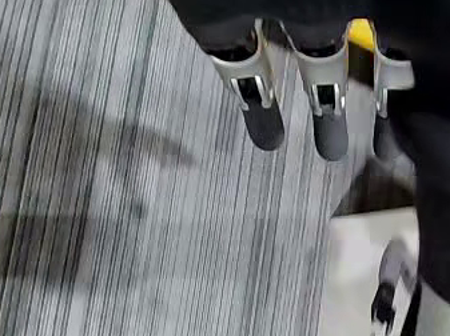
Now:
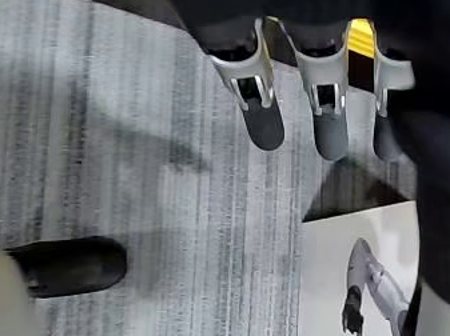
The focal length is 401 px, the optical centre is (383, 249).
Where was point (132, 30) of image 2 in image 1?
hidden
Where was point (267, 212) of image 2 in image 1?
[300, 204]
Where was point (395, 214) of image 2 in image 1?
hidden
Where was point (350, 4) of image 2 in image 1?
on the gripper
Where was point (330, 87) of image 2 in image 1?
on the gripper
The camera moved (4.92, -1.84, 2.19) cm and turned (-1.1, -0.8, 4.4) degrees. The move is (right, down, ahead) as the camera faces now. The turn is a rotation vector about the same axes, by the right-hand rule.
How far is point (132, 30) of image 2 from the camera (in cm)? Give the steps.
In image 1: hidden, so can't triangulate
Depth by eye ≈ 53.5 cm
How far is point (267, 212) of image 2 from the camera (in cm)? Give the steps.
In image 1: (300, 204)
Lens distortion: small
With the camera's turn undone = (300, 204) rotated by (1.1, 0.8, -4.4) degrees = (302, 203)
Disparity in x = 302 - 267 = 35 px
Pixels from centre = 302 - 383 = -81 px
Depth = (focal length · move right - pixels from centre · move ahead) / disparity = (401 · 4.92 - (-81) · 2.19) / 35 = (1972.92 - (-177.39)) / 35 = 2150.31 / 35 = 61.4 cm
